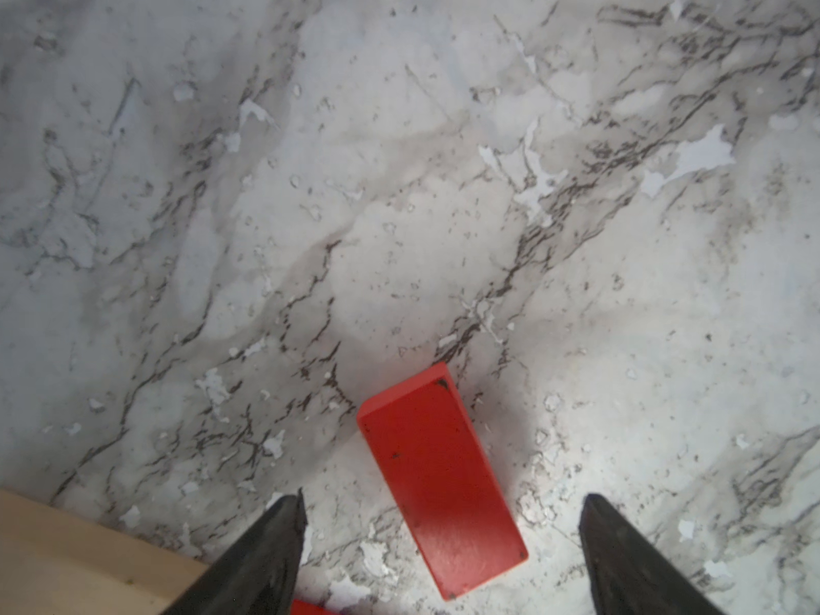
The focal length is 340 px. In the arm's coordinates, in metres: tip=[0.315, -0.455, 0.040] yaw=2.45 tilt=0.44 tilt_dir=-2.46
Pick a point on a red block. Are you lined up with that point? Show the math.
Red block: at (437, 479)
Spot straight below the gripper: (433, 503)
Offset right in the image ~ 0.001 m
Offset up in the image ~ 0.007 m
Image right, in the arm's axes = (cos(yaw), sin(yaw)) = (cos(2.45), sin(2.45)) = (-0.770, 0.638)
Image up, in the arm's axes = (-sin(yaw), cos(yaw)) = (-0.638, -0.770)
Move = offset right * image right + offset up * image up = 0.001 * (-0.770, 0.638) + 0.007 * (-0.638, -0.770) = (-0.005, -0.005) m
New position = tip + move = (0.315, -0.455) + (-0.005, -0.005) = (0.310, -0.460) m
Length of the move = sqrt((-0.005)**2 + (-0.005)**2) = 0.007 m
Lined up (within 0.02 m)? 0.007 < 0.02, so yes
